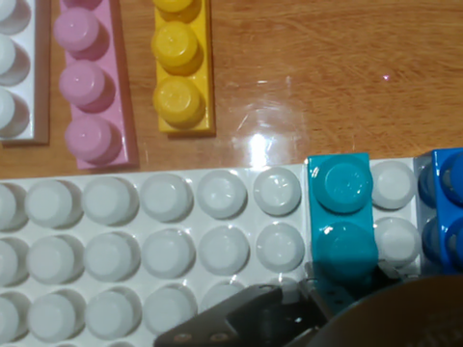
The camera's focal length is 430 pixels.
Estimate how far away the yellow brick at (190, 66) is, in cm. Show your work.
True span ~ 3.2 cm
Edge pixels: (158, 68), (212, 66)
Span in the image = sqrt((212 - 158)**2 + (68 - 66)**2) = 54 px
Depth = focal length * true span / span in the image = 430 * 3.2 / 54 = 25.5 cm
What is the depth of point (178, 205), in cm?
23.3
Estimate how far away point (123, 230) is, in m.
0.251
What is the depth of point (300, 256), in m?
0.215
